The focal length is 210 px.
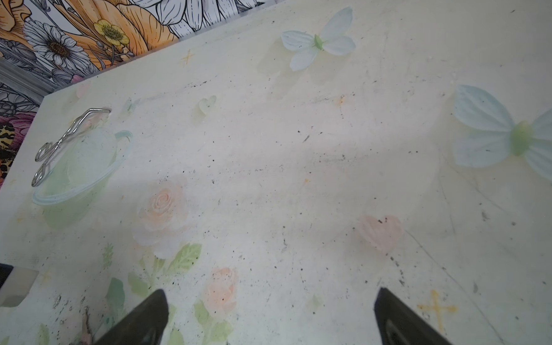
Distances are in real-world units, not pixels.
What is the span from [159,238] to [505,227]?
1.181ft

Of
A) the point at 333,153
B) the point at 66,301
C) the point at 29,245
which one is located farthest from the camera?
the point at 29,245

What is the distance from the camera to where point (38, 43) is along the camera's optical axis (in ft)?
1.629

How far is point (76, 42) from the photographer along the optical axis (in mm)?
494

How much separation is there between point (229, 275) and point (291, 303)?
0.074 metres

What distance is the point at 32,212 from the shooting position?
1.331 feet

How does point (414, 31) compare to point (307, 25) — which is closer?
point (414, 31)

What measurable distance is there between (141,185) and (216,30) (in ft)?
0.989

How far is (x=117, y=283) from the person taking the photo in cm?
27.5

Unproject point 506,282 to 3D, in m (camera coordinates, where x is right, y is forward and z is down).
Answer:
(0.172, 0.158, 0.077)

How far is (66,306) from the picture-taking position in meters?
0.291

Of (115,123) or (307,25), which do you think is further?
(115,123)

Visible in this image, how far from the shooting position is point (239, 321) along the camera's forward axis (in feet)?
0.682

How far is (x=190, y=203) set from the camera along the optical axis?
0.281 meters

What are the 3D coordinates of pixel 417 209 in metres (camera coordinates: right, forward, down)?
(0.129, 0.194, 0.032)

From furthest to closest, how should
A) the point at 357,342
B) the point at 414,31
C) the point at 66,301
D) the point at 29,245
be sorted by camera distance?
the point at 29,245, the point at 66,301, the point at 414,31, the point at 357,342

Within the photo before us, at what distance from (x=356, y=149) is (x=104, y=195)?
402 millimetres

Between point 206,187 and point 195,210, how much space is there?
0.103 feet

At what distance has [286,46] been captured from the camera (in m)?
0.327

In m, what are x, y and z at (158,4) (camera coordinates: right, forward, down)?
(-0.231, 0.419, -0.308)

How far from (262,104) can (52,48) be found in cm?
59.6

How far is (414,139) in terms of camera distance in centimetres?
21.7

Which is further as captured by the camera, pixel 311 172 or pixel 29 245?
pixel 29 245
